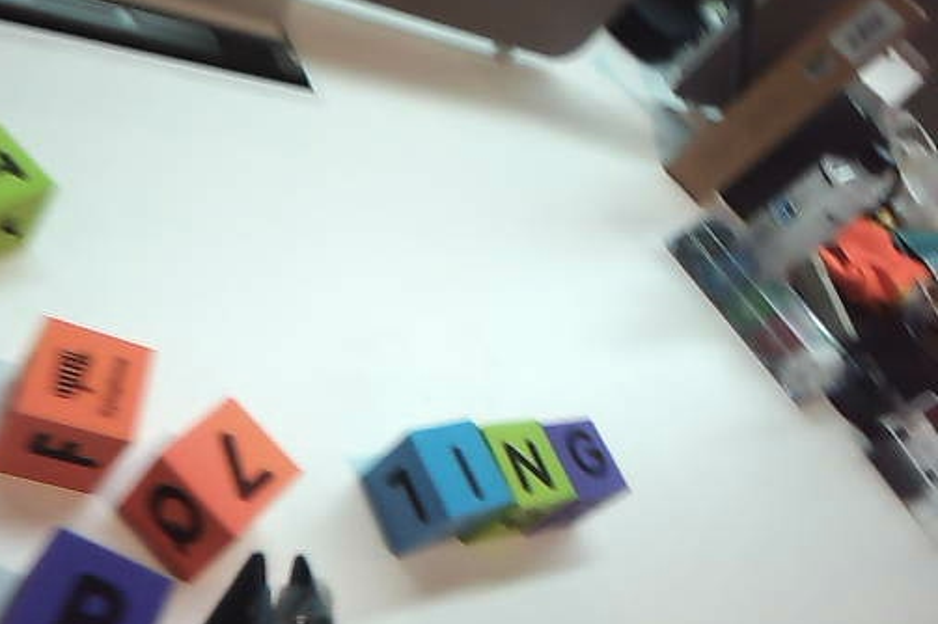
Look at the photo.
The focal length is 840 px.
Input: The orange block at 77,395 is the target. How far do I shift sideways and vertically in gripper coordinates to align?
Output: left 11.2 cm, down 15.0 cm
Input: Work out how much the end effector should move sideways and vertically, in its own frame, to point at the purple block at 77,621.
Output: left 9.1 cm, down 18.3 cm
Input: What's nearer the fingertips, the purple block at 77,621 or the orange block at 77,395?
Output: purple block
